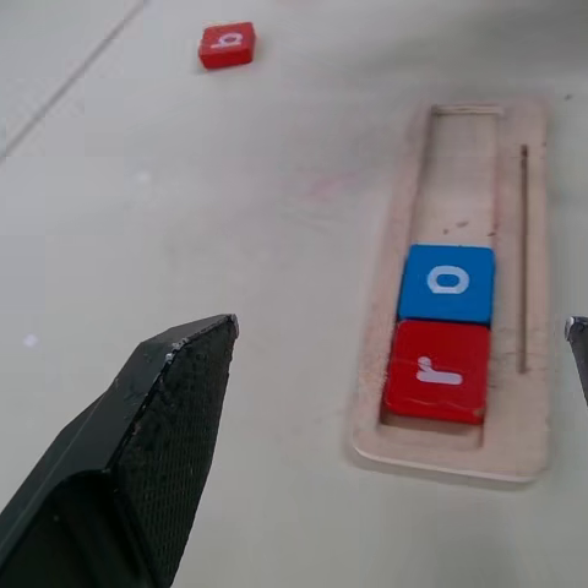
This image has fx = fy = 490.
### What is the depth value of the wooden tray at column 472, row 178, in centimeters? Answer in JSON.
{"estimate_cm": 20.4}

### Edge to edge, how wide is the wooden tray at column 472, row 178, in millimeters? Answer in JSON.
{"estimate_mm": 62}

